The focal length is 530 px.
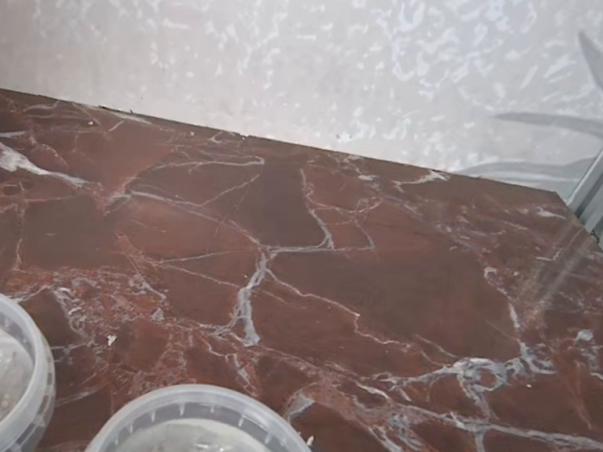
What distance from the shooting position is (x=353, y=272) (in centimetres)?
34.0

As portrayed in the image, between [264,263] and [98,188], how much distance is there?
121 millimetres

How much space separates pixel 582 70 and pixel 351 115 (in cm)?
17.9

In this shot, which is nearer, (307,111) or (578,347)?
(578,347)

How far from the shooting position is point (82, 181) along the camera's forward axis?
1.103 ft

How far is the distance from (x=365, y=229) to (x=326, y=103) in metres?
0.140

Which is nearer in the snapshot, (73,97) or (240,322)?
(240,322)

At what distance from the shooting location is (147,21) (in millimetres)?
427

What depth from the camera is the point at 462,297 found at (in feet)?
1.153

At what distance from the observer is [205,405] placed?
0.152m

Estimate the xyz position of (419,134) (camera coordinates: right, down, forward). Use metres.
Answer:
(0.096, -0.071, 0.503)

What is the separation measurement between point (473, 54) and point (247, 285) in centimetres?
28.4

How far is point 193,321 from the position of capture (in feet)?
0.875

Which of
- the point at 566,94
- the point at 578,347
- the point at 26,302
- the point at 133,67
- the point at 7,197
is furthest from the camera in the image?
the point at 566,94

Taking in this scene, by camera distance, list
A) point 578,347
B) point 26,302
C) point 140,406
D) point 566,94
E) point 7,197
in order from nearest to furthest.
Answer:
1. point 140,406
2. point 26,302
3. point 7,197
4. point 578,347
5. point 566,94

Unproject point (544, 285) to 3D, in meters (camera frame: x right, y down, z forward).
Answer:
(0.156, 0.040, 0.389)

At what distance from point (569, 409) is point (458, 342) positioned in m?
0.060

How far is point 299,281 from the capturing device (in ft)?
1.040

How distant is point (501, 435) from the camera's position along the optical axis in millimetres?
268

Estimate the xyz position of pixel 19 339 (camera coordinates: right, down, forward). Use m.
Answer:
(-0.089, 0.033, 0.150)

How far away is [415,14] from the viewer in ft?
1.488

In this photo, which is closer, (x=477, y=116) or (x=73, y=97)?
(x=73, y=97)

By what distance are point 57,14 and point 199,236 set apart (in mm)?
230
